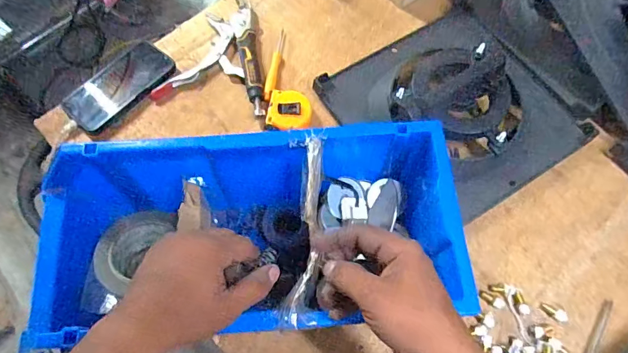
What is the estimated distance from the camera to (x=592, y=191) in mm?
625

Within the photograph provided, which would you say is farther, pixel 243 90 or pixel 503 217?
pixel 243 90

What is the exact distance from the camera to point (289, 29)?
0.729m

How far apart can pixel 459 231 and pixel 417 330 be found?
15.3 cm

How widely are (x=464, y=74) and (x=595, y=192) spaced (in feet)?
0.846

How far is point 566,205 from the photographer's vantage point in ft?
2.021

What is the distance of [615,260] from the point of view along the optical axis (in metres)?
0.580

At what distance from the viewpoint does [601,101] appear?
0.650m

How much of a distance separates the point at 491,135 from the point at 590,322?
0.273 metres

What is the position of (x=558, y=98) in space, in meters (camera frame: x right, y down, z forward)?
(0.361, -0.113, 0.655)

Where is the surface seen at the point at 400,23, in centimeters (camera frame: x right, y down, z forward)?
(14.2, -24.9, 73.2)

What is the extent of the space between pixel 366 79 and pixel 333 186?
21.3 cm

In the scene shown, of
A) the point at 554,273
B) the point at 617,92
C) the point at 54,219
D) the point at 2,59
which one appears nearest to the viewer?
the point at 54,219

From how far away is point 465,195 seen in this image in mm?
594

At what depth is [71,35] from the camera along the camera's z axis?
1.589 meters

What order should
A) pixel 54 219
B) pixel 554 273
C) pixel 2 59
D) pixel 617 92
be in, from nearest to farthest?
1. pixel 54 219
2. pixel 554 273
3. pixel 617 92
4. pixel 2 59

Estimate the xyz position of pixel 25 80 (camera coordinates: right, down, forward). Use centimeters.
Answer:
(-101.8, -33.4, 153.1)

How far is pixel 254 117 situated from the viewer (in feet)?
2.134

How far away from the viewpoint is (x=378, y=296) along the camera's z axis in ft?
0.977

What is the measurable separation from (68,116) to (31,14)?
124.6cm

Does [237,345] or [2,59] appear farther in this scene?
[2,59]

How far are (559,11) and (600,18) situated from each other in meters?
0.054

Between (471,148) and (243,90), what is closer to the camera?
(471,148)
